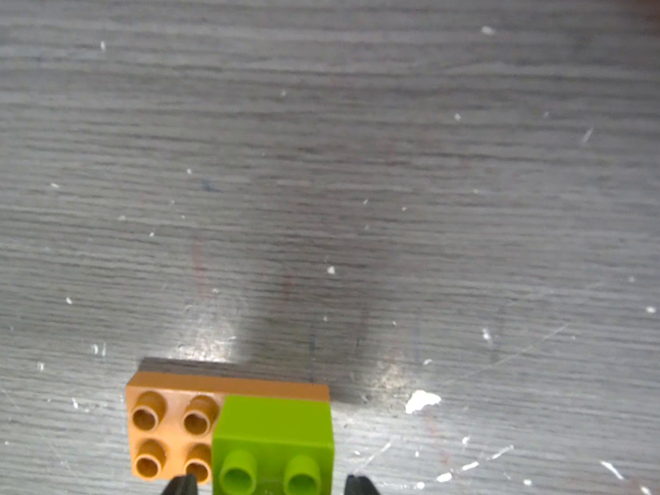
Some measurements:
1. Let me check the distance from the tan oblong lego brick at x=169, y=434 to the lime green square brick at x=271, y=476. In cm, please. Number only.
3.9
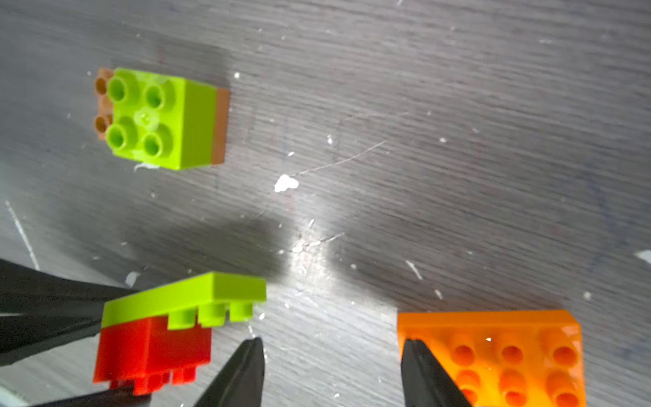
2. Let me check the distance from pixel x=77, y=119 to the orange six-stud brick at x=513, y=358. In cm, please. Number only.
22.6
